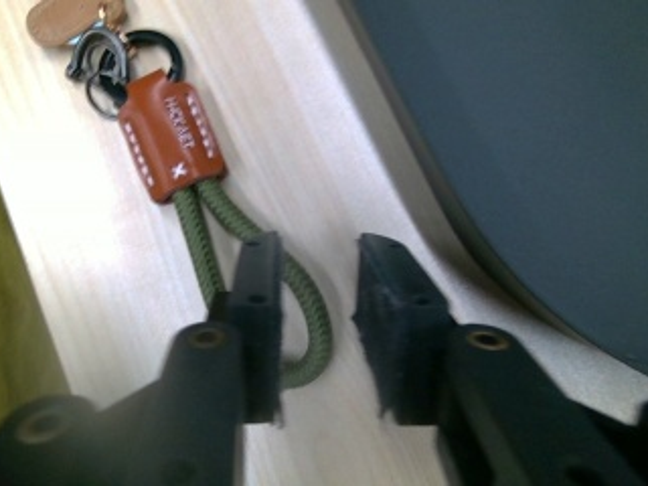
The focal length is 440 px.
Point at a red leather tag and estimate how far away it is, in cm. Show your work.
Position in the image: (167, 128)
Edge pixels: (146, 78), (189, 185)
Size in the image = √((189 − 146)² + (185 − 78)²) = 115 px
Real size ≈ 3.7 cm
Distance from the camera = focal length × real size ÷ size in the image = 440 × 3.7 ÷ 115 = 14.2 cm
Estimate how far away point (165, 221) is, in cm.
14.0
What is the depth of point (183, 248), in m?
0.139
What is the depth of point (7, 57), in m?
0.157
